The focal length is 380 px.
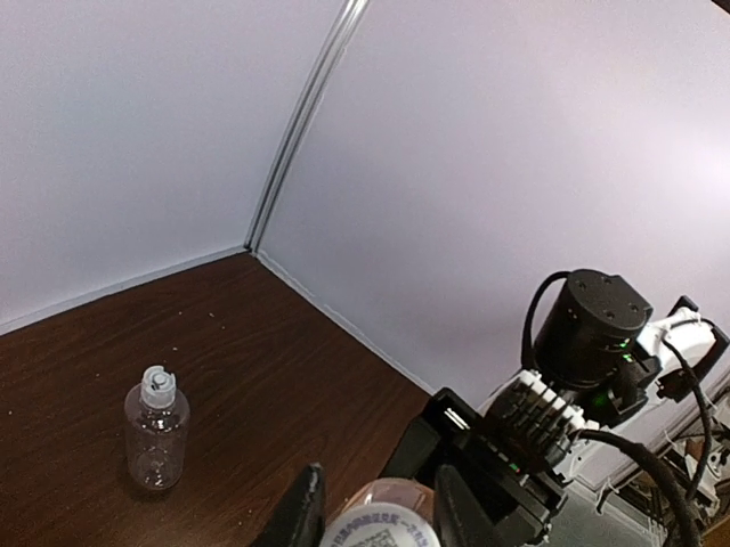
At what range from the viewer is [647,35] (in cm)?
44.7

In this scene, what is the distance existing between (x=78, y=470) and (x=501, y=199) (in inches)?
29.96

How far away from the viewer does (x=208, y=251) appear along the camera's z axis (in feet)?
2.581

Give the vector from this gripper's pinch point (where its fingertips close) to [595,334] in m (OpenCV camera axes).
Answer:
(0.123, -0.025, 0.097)

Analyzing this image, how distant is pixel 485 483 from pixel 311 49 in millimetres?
786

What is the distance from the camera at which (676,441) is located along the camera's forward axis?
563 mm

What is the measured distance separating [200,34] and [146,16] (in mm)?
101

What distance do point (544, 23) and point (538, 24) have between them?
1.1cm

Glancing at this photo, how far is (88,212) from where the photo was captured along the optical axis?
0.465m

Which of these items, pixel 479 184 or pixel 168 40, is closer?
pixel 168 40

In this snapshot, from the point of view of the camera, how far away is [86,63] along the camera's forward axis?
0.331 meters

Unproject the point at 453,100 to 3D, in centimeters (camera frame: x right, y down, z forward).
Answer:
(14.4, -33.9, 64.0)

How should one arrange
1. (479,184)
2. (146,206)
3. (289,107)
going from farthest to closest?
(289,107)
(479,184)
(146,206)

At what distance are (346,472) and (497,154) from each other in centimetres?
58.3

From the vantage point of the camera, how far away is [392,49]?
0.658 meters

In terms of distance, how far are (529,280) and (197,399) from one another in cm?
59.1

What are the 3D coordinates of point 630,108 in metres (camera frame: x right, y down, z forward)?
(0.432, -0.299, 0.505)

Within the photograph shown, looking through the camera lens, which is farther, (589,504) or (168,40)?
(589,504)

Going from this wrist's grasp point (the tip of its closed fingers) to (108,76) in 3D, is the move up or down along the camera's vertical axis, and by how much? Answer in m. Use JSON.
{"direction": "up", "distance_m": 0.329}

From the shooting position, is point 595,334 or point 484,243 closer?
point 595,334

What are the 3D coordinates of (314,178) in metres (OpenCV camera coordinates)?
(-0.133, -0.234, 0.810)

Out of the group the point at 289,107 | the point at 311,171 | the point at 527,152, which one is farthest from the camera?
the point at 311,171

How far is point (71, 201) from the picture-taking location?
426mm

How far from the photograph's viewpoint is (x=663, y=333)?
308mm

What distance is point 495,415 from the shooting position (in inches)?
5.18

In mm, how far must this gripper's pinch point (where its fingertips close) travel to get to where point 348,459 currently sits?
493

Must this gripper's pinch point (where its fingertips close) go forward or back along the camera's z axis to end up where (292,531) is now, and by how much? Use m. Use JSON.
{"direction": "back", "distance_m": 0.031}
